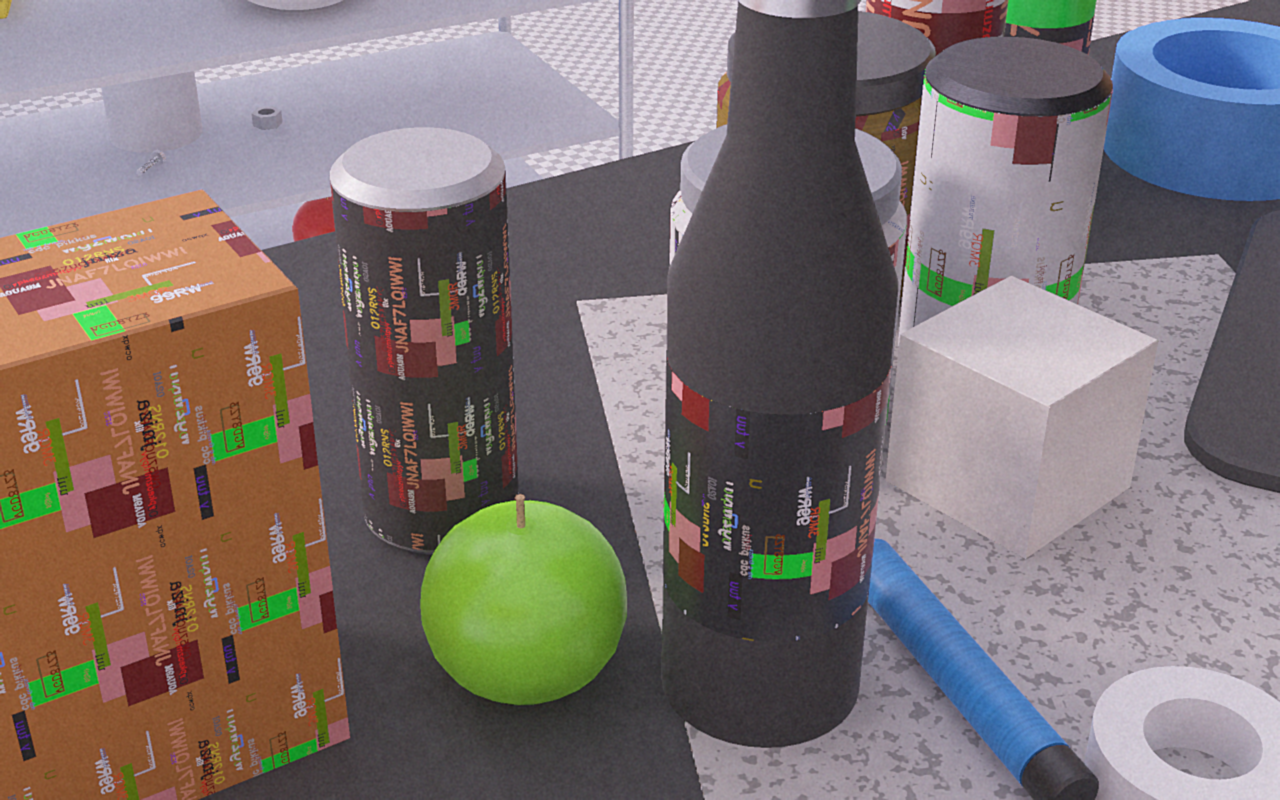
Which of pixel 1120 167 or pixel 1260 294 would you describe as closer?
pixel 1260 294

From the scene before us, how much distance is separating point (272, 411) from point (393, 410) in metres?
0.109

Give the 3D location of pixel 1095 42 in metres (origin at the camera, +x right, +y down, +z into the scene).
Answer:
(0.256, -0.201, 0.975)

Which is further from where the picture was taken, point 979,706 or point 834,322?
point 979,706

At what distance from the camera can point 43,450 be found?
40.7 cm

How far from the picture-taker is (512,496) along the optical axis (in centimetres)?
58.3

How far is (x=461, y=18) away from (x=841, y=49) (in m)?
1.235

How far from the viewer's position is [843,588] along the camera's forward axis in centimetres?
47.8

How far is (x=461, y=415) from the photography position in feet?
1.794

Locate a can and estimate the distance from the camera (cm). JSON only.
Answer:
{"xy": [427, 329], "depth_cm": 52.7}

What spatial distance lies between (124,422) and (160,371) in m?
0.015

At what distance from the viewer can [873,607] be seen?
546 mm

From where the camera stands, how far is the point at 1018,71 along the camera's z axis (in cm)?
61.4

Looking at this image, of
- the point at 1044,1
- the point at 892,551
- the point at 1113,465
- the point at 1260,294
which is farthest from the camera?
the point at 1044,1

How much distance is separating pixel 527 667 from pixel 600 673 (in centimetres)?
4.6

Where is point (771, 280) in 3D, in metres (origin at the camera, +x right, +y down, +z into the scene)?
(0.032, -0.029, 0.424)

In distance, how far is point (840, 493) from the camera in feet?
1.502

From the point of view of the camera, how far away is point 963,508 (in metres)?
0.589
